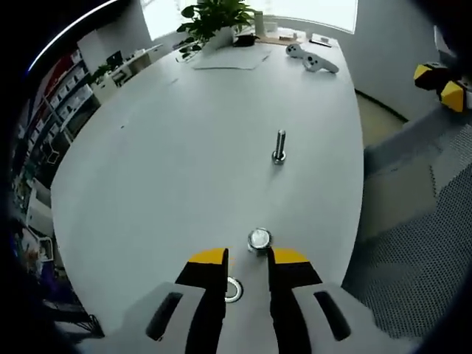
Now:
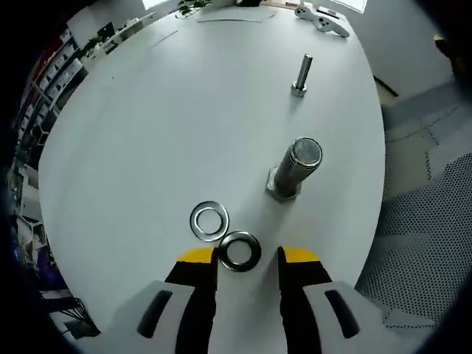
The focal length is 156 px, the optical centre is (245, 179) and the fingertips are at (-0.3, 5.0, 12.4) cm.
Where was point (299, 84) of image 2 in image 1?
[278, 155]
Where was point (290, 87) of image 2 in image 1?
[271, 156]
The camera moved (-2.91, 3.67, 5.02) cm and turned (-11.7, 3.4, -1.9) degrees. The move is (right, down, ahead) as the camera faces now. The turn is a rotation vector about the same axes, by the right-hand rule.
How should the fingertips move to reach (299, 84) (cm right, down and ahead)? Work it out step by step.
In image 1: (278, 155)
Lens distortion: too large to triangulate
Estimated depth: about 15.3 cm
Right of the camera: about 6.5 cm
Down from the camera: about -11.3 cm
Offset = (right, down, depth) - fingertips = (6.5, -11.3, 15.3) - (-0.3, 5.0, 12.4) = (6.8, -16.3, 2.9) cm
Between the fingers? no
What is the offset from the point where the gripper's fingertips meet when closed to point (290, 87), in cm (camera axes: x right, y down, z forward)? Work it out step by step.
In image 1: (271, 156)
Lens distortion: too large to triangulate
Estimated depth: about 16.6 cm
Right of the camera: about 5.7 cm
Down from the camera: about -11.5 cm
Offset = (right, down, depth) - fingertips = (5.7, -11.5, 16.6) - (-0.3, 5.0, 12.4) = (6.0, -16.5, 4.2) cm
Between the fingers? no
